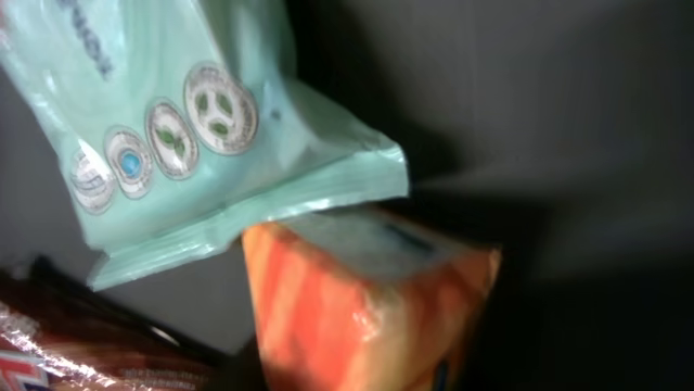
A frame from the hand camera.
What is the separation between the fingertips and the packet @ (112,70)?
Answer:
84 mm
